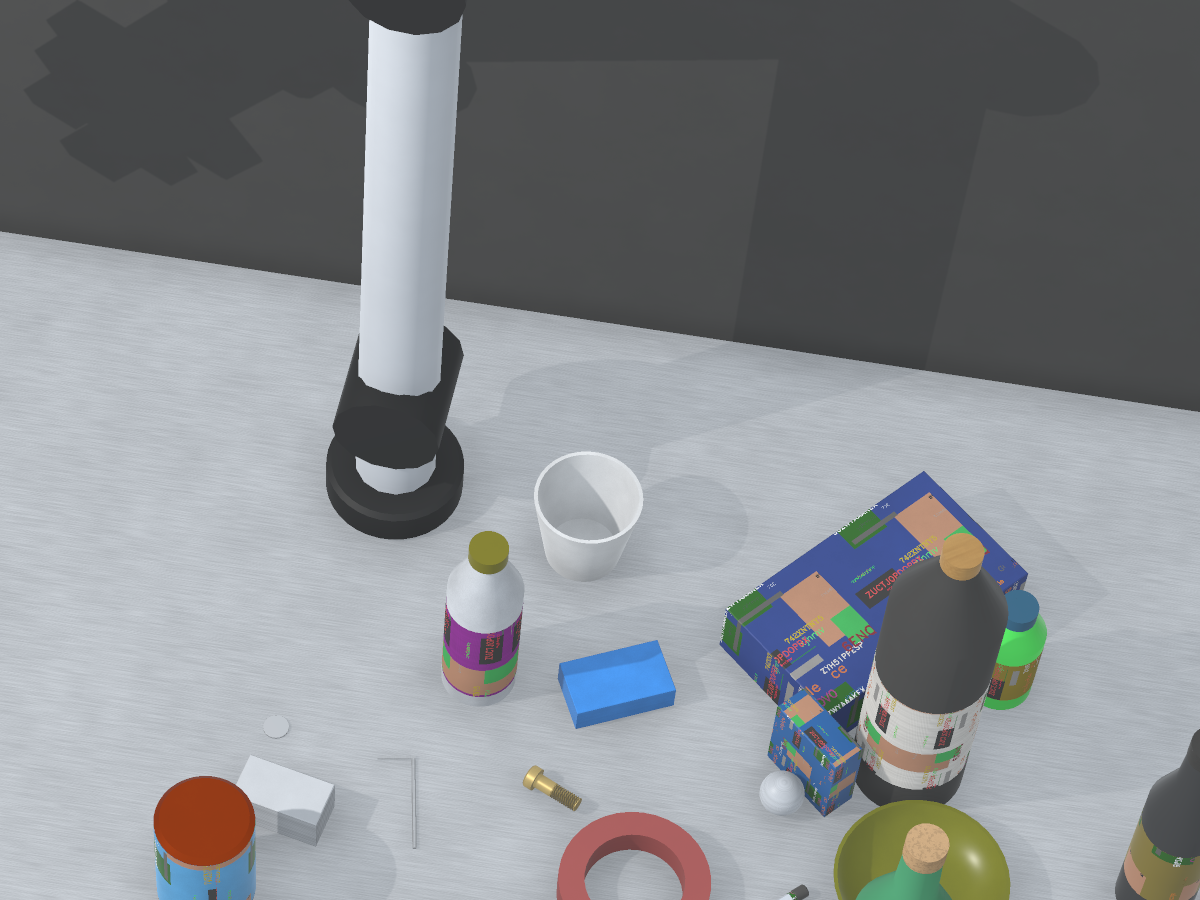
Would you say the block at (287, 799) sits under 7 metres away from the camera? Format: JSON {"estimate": true}
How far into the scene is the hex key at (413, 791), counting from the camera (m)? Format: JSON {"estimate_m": 3.09}
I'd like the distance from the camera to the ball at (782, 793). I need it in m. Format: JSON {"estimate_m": 3.08}
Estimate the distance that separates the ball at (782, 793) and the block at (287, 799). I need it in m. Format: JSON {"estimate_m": 0.38}
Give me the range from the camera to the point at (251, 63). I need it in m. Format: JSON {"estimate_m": 3.13}
